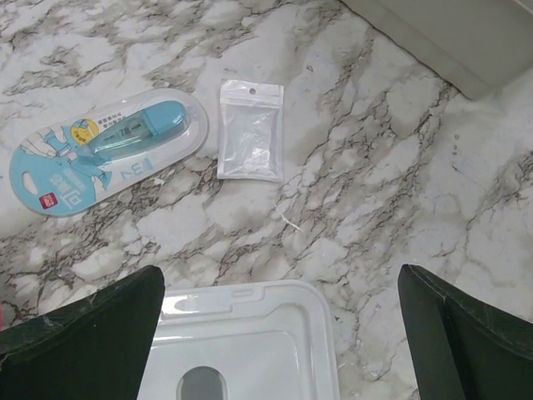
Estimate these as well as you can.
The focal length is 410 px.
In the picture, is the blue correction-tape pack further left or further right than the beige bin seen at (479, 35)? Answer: left
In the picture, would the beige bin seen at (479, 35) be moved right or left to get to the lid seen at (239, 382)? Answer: left
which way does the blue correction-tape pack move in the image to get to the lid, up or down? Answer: down
